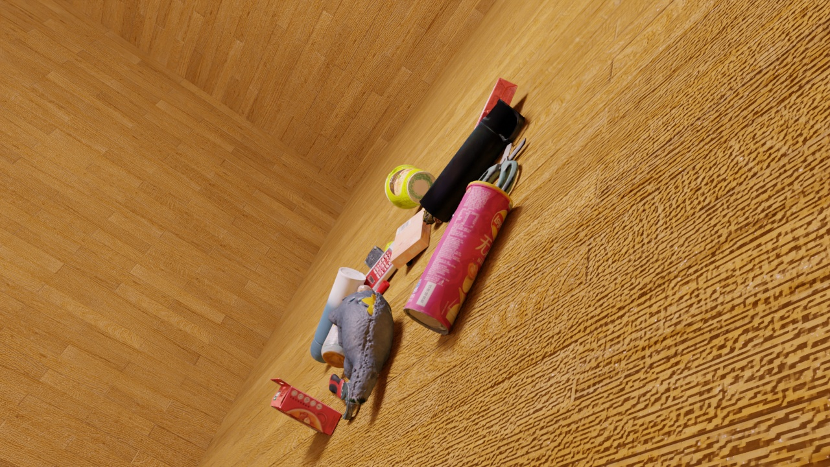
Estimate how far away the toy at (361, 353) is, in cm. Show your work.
Edge pixels: (346, 296), (367, 398)
Actual span across the view ≈ 17.9 cm
Apparent span = √((367 − 346)² + (398 − 296)²) = 104 px
Focal length ≈ 600 px
Distance = focal length × actual span / apparent span = 600 × 17.9 / 104 = 103.3 cm
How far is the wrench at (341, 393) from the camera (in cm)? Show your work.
Edge pixels: (332, 374), (352, 416)
Actual span across the view ≈ 8.6 cm
Apparent span = √((352 − 332)² + (416 − 374)²) = 47 px
Distance = focal length × actual span / apparent span = 600 × 8.6 / 47 = 109.8 cm
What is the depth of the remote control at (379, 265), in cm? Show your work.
Edge pixels: (376, 246), (374, 289)
Actual span across the view ≈ 9.5 cm
Apparent span = √((376 − 374)² + (289 − 246)²) = 43 px
Distance = focal length × actual span / apparent span = 600 × 9.5 / 43 = 132.6 cm
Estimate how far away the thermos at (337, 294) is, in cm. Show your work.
Edge pixels: (349, 267), (323, 363)
Actual span across the view ≈ 22.2 cm
Apparent span = √((349 − 323)² + (363 − 267)²) = 99 px
Distance = focal length × actual span / apparent span = 600 × 22.2 / 99 = 134.5 cm
